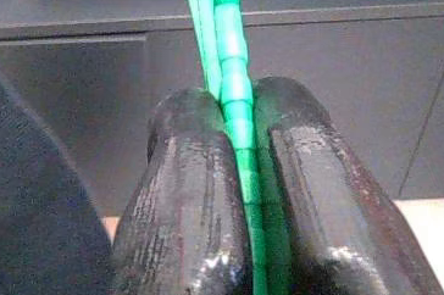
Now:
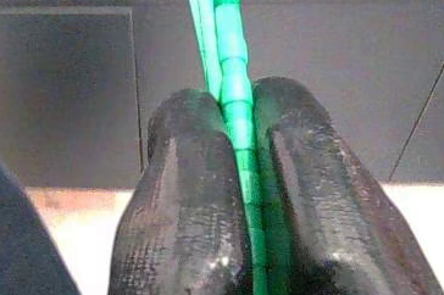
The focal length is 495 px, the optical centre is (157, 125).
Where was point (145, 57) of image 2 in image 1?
[158, 82]
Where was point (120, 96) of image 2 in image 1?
[135, 121]
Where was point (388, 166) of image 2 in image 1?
[396, 183]
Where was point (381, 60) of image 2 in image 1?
[382, 77]
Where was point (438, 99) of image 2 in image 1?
[440, 113]
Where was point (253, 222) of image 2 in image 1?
on the gripper
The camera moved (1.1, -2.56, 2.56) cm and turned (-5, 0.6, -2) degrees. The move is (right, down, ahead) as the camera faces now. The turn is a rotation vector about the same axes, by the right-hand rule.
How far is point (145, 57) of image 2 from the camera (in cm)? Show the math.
In image 1: (158, 82)
Lens distortion: small
Corrected for the turn = (158, 82) rotated by (5, -0.6, 2) degrees = (155, 38)
Parallax in y = 38 - 57 = -19 px
Pixels from centre = 38 - 125 = -87 px
Depth = (focal length × move down - pixels from centre × move ahead) / parallax = (495 × (-2.56) - (-87) × 2.56) / (-19) = (-1267.2 - (-222.72)) / (-19) = -1044.48 / (-19) = 55.0 cm
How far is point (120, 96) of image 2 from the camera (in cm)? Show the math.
In image 1: (135, 121)
Lens distortion: small
Corrected for the turn = (135, 121) rotated by (5, -0.6, 2) degrees = (131, 77)
Parallax in y = 77 - 96 = -19 px
Pixels from centre = 77 - 125 = -48 px
Depth = (focal length × move down - pixels from centre × move ahead) / parallax = (495 × (-2.56) - (-48) × 2.56) / (-19) = (-1267.2 - (-122.88)) / (-19) = -1144.32 / (-19) = 60.2 cm
